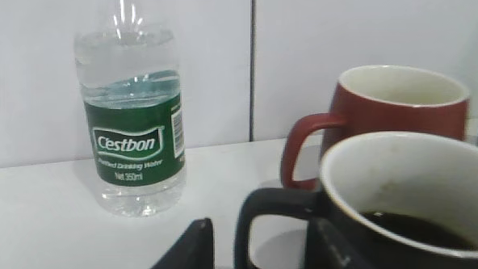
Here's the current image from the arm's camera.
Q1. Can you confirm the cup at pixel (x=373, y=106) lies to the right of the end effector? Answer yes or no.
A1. yes

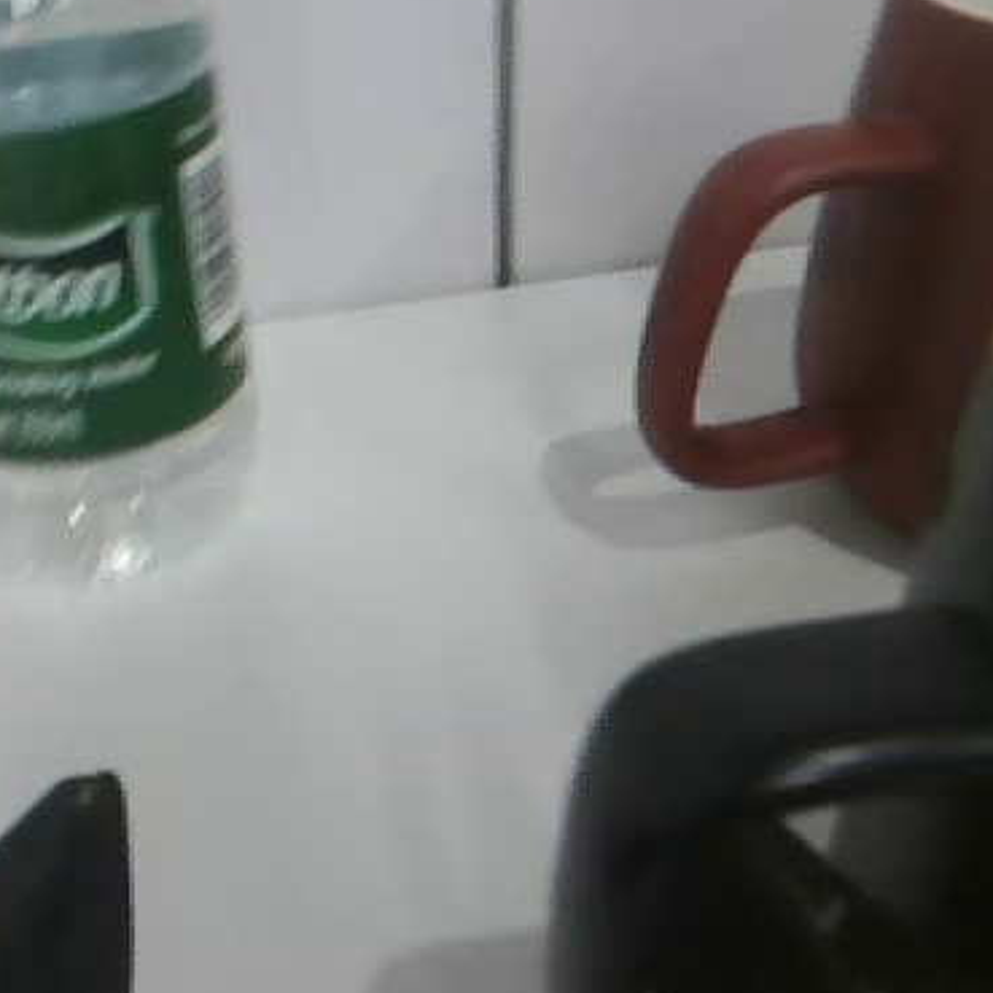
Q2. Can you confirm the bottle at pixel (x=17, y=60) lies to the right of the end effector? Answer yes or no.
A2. no

